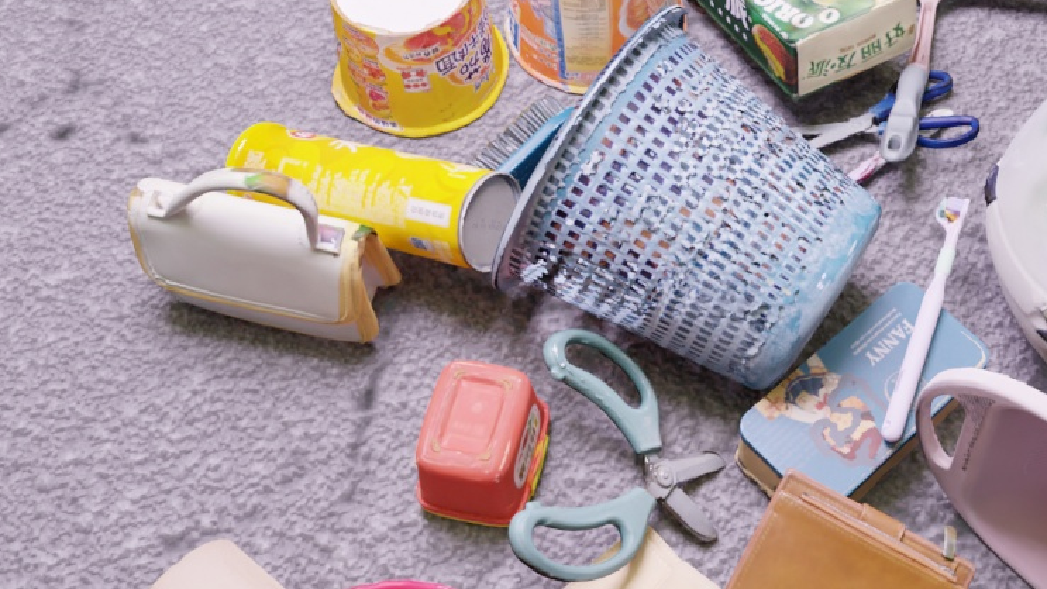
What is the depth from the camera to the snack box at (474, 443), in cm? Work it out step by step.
Opposite edges: (480, 361), (480, 525)
True size across the line of sight ≈ 10.6 cm
Apparent size = 525 − 361 = 164 px
Focal length ≈ 1290 px
Distance from the camera = focal length × true size ÷ apparent size = 1290 × 10.6 ÷ 164 = 83.4 cm
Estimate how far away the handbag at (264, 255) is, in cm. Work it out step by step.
Opposite edges: (126, 212), (399, 281)
True size across the line of sight ≈ 18.5 cm
Apparent size = √((399 − 126)² + (281 − 212)²) = 282 px
Distance from the camera = focal length × true size ÷ apparent size = 1290 × 18.5 ÷ 282 = 84.6 cm
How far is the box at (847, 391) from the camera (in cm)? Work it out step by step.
Opposite edges: (762, 490), (952, 316)
True size across the line of sight ≈ 17.3 cm
Apparent size = √((952 − 762)² + (490 − 316)²) = 258 px
Distance from the camera = focal length × true size ÷ apparent size = 1290 × 17.3 ÷ 258 = 86.5 cm
